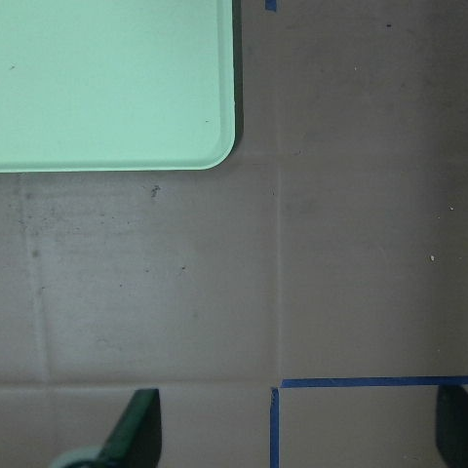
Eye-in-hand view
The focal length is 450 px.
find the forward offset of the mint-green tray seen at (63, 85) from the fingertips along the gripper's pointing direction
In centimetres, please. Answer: I'd say 27.9 centimetres.
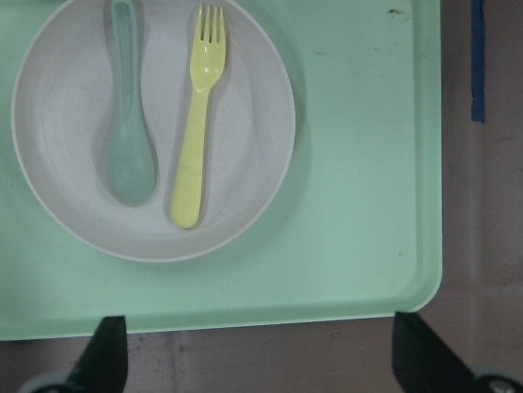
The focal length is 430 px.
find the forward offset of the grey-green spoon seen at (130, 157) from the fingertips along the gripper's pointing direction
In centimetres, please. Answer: I'd say 17.3 centimetres.
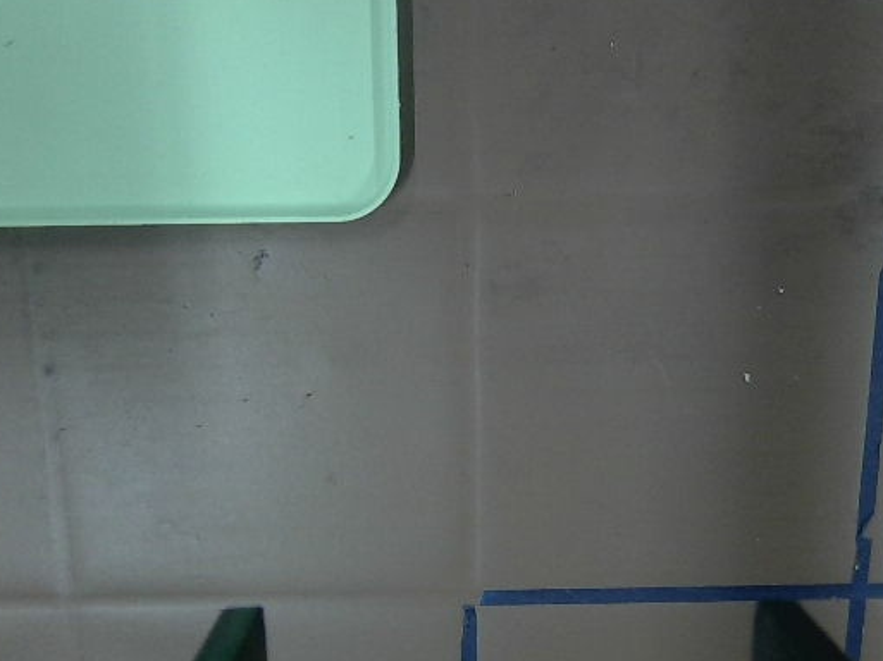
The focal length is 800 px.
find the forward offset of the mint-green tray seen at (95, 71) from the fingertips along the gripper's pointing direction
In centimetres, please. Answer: I'd say 28.1 centimetres.
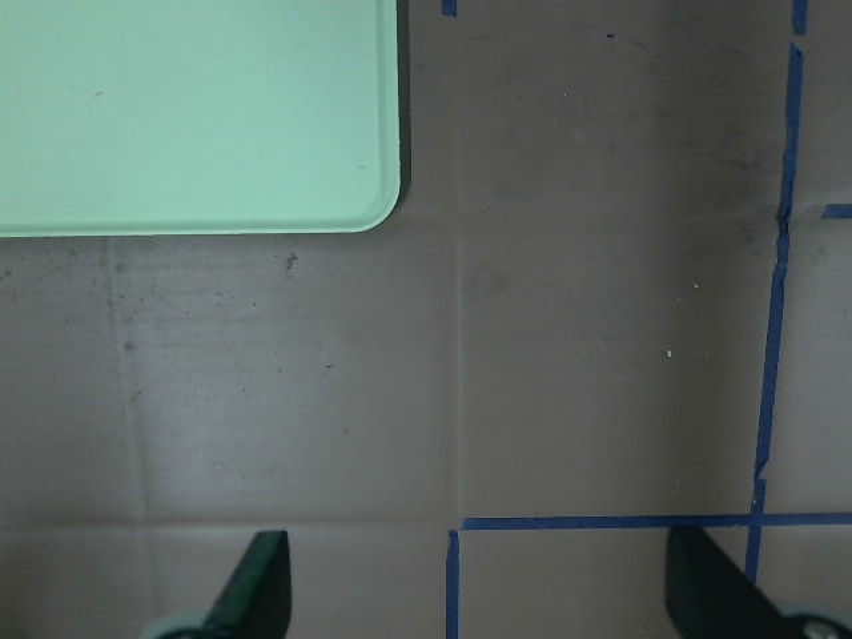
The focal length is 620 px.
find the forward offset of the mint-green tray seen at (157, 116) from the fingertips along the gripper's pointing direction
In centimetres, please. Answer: I'd say 28.1 centimetres.
